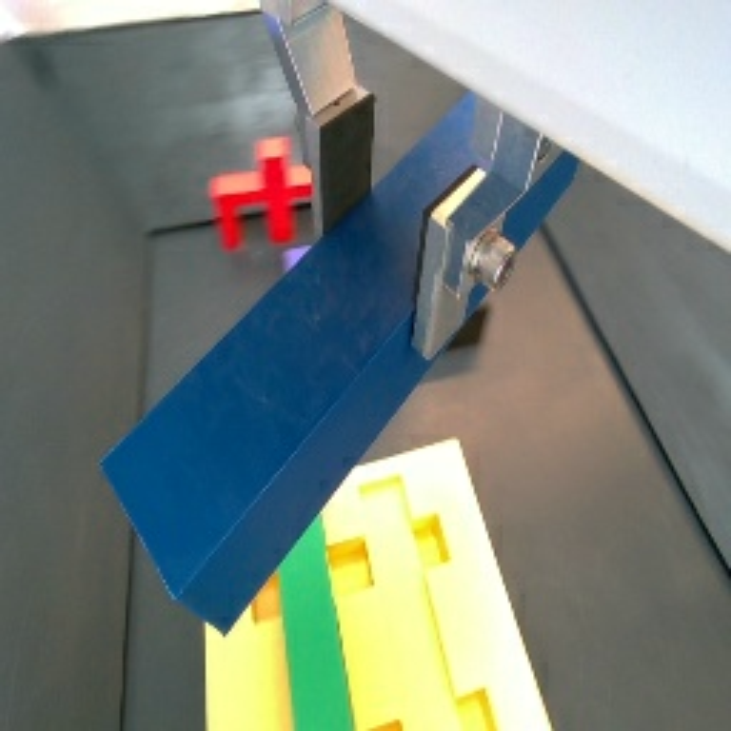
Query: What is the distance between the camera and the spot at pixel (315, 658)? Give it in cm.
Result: About 29.9cm from the camera.
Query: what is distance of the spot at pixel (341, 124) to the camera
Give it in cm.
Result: 15.2cm from the camera.
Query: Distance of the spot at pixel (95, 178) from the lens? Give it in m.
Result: Close to 0.565m.
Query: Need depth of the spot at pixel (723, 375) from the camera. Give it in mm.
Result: 439mm from the camera.
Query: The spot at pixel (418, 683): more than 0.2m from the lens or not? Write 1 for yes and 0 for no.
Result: 1
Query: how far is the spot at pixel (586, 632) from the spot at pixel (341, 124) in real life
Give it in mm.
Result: Around 388mm.
